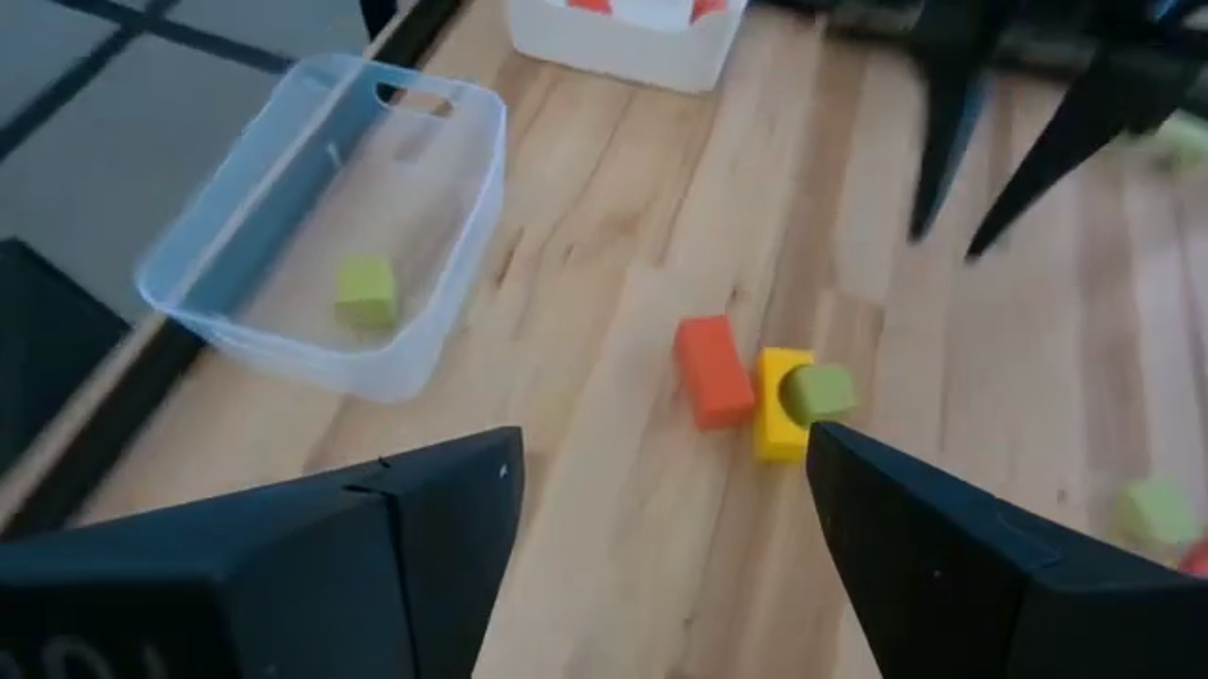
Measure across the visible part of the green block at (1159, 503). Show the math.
Physical span ≈ 4.0 cm
Endpoints: (1159, 478), (1159, 546)
Apparent span = 546 - 478 = 68 px
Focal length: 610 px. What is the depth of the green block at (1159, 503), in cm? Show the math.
Distance = focal length · physical span / apparent span = 610 · 4.0 / 68 = 35.9 cm
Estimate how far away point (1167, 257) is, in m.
0.462
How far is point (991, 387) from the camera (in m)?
0.399
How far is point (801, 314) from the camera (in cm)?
41.5
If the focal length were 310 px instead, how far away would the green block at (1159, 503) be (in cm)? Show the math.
Distance = focal length · physical span / apparent span = 310 · 4.0 / 68 = 18.2 cm
